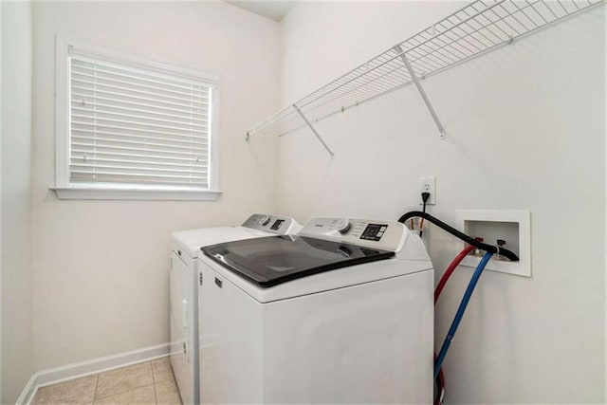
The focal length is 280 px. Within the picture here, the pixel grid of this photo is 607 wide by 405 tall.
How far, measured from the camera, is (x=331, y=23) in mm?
1902

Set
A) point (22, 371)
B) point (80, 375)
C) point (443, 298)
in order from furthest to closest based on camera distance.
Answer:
1. point (80, 375)
2. point (22, 371)
3. point (443, 298)

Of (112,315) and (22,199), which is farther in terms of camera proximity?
(112,315)

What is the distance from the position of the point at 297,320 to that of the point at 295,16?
8.03 ft

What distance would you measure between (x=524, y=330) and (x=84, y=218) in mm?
2409

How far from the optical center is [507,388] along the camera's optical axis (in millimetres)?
1017

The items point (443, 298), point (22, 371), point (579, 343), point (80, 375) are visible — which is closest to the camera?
point (579, 343)

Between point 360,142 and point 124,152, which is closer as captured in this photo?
point 360,142

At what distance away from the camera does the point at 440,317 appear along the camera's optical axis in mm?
1237

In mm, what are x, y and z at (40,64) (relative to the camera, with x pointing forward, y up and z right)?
(1720, 842, -1611)

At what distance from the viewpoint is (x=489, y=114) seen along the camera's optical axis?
3.47ft

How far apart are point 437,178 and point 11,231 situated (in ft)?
6.77

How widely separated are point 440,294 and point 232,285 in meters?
0.91

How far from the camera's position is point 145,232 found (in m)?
2.04

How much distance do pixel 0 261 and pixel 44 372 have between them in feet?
3.24

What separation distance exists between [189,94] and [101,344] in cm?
190

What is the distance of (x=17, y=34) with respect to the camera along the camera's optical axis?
146 cm

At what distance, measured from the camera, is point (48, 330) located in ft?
5.83

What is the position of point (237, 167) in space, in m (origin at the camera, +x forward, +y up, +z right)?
(2.39, 0.30, -0.56)

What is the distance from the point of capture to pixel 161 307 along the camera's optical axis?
2.10 metres

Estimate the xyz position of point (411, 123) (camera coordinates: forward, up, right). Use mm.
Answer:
(1347, 377, 516)

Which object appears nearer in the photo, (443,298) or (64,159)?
(443,298)

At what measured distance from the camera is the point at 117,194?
1942 mm
